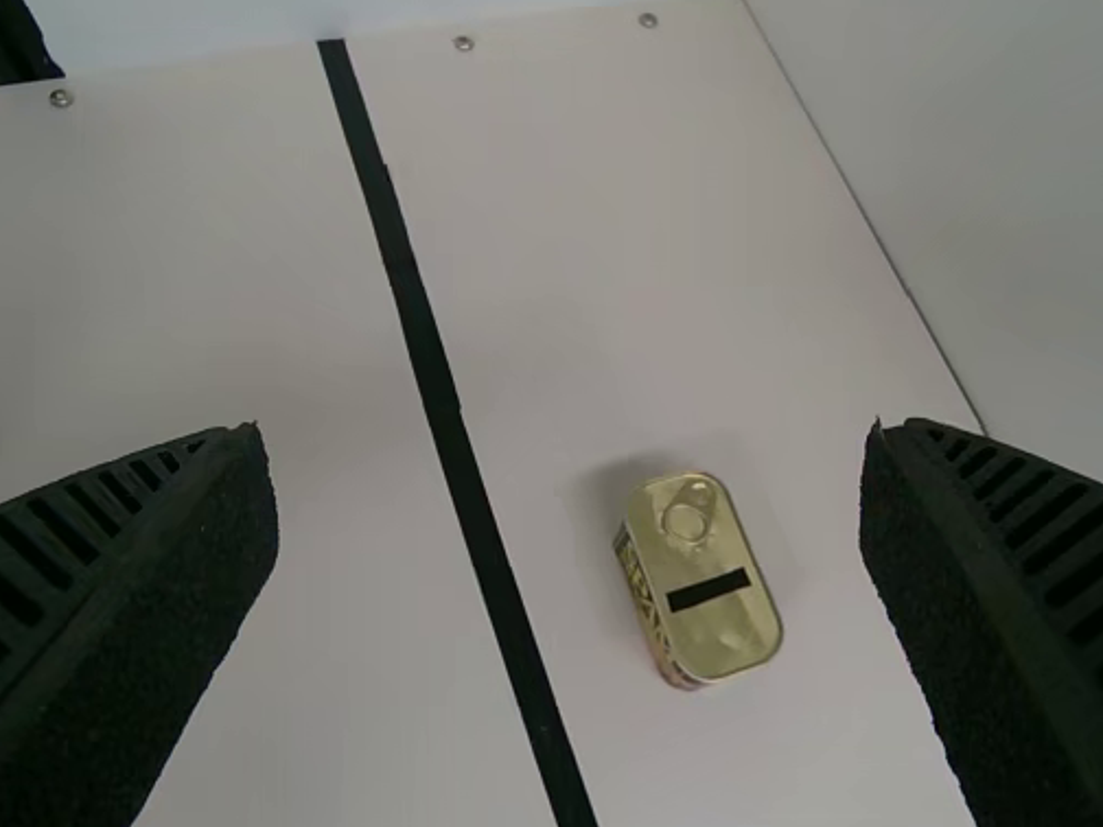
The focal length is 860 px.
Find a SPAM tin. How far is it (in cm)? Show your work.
Pixel: (699, 578)
Endpoints: (654, 480), (732, 675)
Span in pixels = √((732 − 654)² + (675 − 480)²) = 210 px
Real span ≈ 10.0 cm
Distance from the camera = focal length × real span ÷ span in pixels = 860 × 10.0 ÷ 210 = 41.0 cm
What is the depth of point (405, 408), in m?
0.478
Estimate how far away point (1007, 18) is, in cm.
44.7
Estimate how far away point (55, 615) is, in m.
0.076
